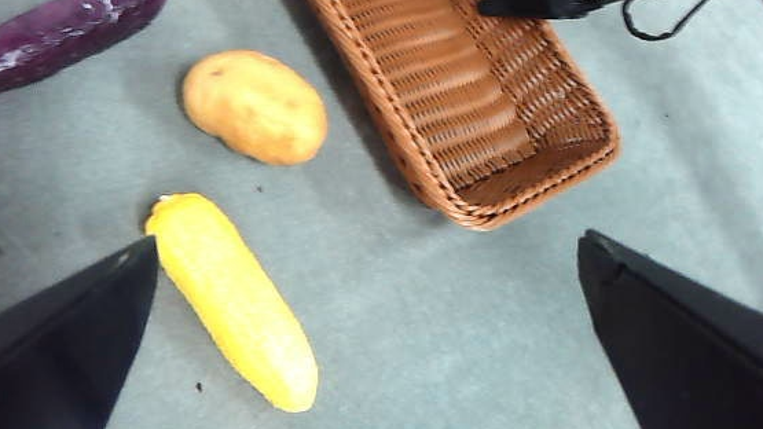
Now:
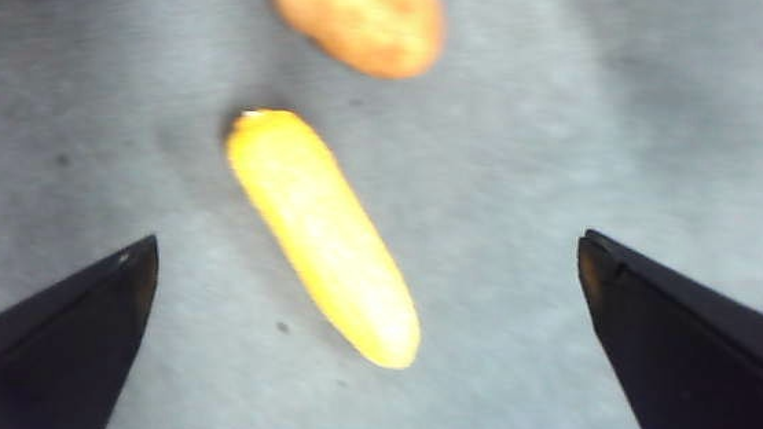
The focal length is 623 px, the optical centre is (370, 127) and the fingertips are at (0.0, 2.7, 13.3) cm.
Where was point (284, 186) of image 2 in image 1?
[195, 253]
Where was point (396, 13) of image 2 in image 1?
[285, 108]
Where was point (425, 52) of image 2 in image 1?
[313, 139]
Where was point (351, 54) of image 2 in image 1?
[251, 145]
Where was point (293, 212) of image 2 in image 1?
[202, 274]
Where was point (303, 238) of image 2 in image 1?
[211, 297]
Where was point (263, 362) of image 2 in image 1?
[183, 419]
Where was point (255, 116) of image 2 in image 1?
[167, 199]
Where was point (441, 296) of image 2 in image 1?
[343, 349]
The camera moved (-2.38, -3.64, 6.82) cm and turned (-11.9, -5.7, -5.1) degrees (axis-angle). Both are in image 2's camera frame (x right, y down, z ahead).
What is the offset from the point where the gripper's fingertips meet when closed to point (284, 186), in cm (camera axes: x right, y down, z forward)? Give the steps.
Same point in image 1: (195, 253)
Lens distortion: small
Corrected for the turn = (195, 253) rotated by (11.9, 5.7, 5.1) degrees = (258, 108)
Shift in y = 108 - 186 = -78 px
Pixels from centre = 108 - 127 = -19 px
Depth = (focal length · move down - pixels from centre · move ahead) / shift = (623 · (-3.64) - (-19) · 6.82) / (-78) = (-2267.72 - (-129.58)) / (-78) = -2138.14 / (-78) = 27.4 cm
Right of the camera = (x - centre x) · depth / focal length = (284 - 370) · 27.4 / 623 = -3.8 cm
Down from the camera = (y - centre y) · depth / focal length = (186 - 127) · 27.4 / 623 = 2.6 cm
From the fingertips = (right, down, depth) - fingertips = (-3.8, 2.6, 27.4) - (0.0, 2.7, 13.3) = (-3.8, -0.1, 14.1) cm
Is that point where the fingertips would close? no
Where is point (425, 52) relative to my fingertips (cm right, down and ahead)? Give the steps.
Same point in image 1: (313, 139)
Lens distortion: small
Corrected for the turn = (313, 139) rotated by (11.9, 5.7, 5.1) degrees = (380, 6)
Shift in y = 6 - 52 = -46 px
Pixels from centre = 6 - 127 = -121 px
Depth = (focal length · move down - pixels from centre · move ahead) / shift = (623 · (-3.64) - (-121) · 6.82) / (-46) = (-2267.72 - (-825.22)) / (-46) = -1442.5 / (-46) = 31.4 cm
Right of the camera = (x - centre x) · depth / focal length = (425 - 370) · 31.4 / 623 = 2.8 cm
Down from the camera = (y - centre y) · depth / focal length = (52 - 127) · 31.4 / 623 = -3.8 cm
From the fingertips = (right, down, depth) - fingertips = (2.8, -3.8, 31.4) - (0.0, 2.7, 13.3) = (2.8, -6.5, 18.1) cm
Is that point where the fingertips would close? no
